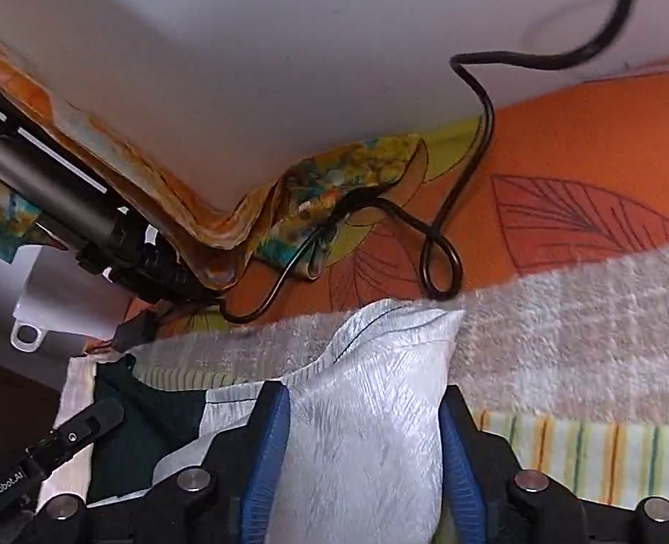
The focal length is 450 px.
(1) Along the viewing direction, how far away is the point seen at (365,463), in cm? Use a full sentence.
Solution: The point seen at (365,463) has a depth from the camera of 11.2 centimetres.
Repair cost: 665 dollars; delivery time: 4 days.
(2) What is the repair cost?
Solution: The repair cost is 665 dollars.
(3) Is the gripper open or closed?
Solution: Open, with its fingers apart
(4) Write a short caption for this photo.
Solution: A robot gripper reaches for pale cloth on a surface covered with colourful fabrics.
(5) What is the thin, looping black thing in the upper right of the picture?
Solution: A black cable
